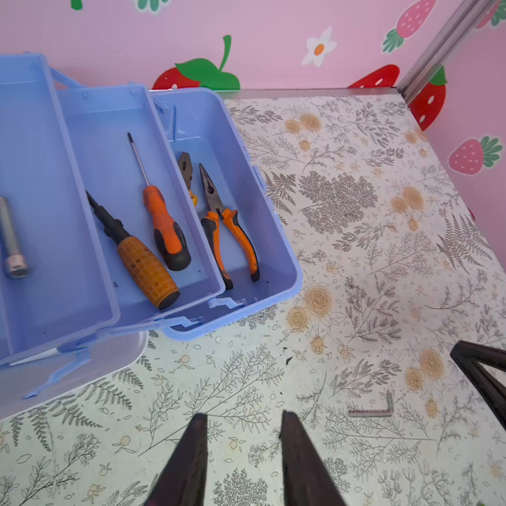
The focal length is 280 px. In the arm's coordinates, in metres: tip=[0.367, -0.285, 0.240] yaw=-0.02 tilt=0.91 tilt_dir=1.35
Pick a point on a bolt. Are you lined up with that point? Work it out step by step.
Bolt: at (10, 237)
Where the gripper would land if lowered straight down: (189, 410)
Error right in the picture ≈ -0.140 m
Error up in the picture ≈ 0.107 m
Picture right, in the arm's axes = (cos(yaw), sin(yaw)) = (cos(-0.02), sin(-0.02)) = (1.000, -0.020)
Picture up, in the arm's axes = (-sin(yaw), cos(yaw)) = (0.020, 1.000)
Move = error right × picture right + error up × picture up = -0.140 × (1.000, -0.020) + 0.107 × (0.020, 1.000) = (-0.138, 0.110) m
Goal = tip + move = (0.367, -0.285) + (-0.138, 0.110) = (0.229, -0.175) m
Length of the move = √((-0.138)² + 0.110²) = 0.176 m
Lined up (within 0.02 m)? 0.176 ≥ 0.02, so no
